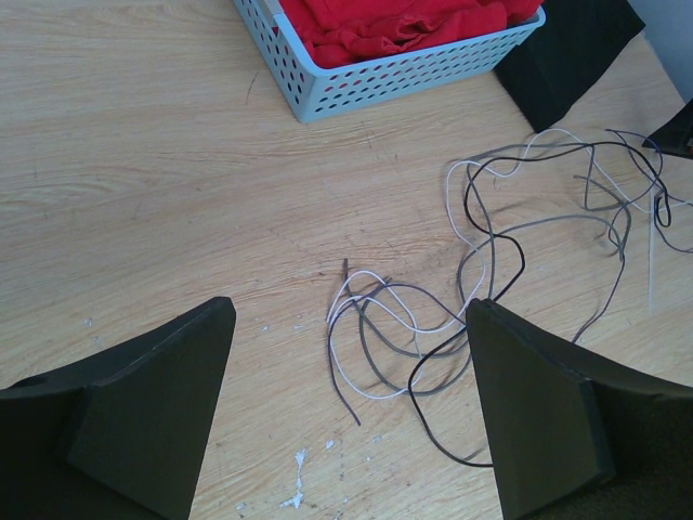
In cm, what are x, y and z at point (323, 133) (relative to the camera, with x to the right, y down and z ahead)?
(-2.3, -12.4, 41.3)

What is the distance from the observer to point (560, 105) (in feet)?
1.68

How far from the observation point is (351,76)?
0.36 meters

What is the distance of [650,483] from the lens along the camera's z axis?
6.1 centimetres

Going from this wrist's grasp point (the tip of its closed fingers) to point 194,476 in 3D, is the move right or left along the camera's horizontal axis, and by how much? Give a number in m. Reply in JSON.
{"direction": "left", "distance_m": 0.035}

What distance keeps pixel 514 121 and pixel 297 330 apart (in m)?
0.36

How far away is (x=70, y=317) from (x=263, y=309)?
0.14m

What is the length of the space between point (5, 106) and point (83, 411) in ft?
1.23

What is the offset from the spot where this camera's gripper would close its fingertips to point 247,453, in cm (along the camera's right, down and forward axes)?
(-6.6, 12.2, 15.7)

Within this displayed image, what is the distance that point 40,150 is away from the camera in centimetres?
32.7

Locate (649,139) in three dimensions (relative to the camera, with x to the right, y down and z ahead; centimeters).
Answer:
(39.5, -15.9, 54.9)

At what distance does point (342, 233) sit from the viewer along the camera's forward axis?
1.269ft

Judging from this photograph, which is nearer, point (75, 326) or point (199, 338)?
point (199, 338)

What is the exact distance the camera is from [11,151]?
32.0 cm

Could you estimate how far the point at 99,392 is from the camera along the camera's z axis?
71 millimetres

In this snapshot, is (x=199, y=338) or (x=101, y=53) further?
(x=101, y=53)

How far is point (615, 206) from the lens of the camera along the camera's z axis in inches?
20.14

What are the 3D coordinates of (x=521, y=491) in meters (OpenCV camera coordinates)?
(0.042, 0.055, 0.101)

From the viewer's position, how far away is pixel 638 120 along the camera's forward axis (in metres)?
0.58

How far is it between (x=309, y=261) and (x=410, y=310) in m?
0.10

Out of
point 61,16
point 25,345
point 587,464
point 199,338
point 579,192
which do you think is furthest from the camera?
point 579,192

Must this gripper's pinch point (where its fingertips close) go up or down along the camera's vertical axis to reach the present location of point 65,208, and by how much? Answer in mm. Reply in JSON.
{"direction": "up", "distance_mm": 58}

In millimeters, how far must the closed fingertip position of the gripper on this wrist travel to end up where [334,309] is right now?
214

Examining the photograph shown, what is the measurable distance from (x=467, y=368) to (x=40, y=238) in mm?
361

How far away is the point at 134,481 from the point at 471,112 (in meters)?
0.49

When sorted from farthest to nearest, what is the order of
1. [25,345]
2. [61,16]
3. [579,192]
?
[579,192], [61,16], [25,345]

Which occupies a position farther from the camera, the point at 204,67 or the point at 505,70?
the point at 505,70
